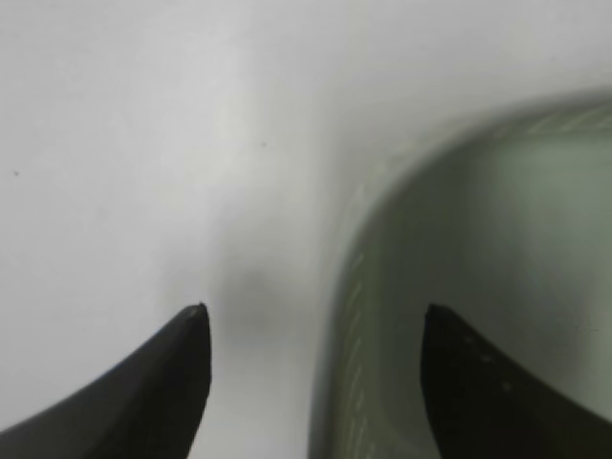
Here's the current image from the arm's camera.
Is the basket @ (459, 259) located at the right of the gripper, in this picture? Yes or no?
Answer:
Yes.
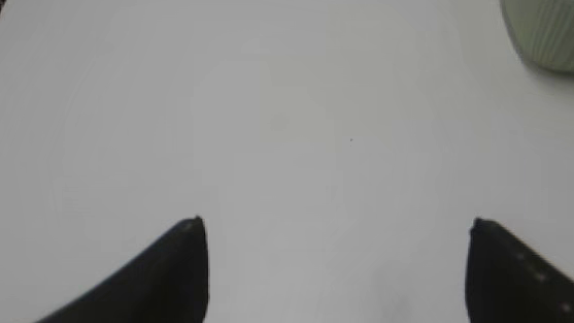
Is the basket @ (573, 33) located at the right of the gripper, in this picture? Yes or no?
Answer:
Yes.
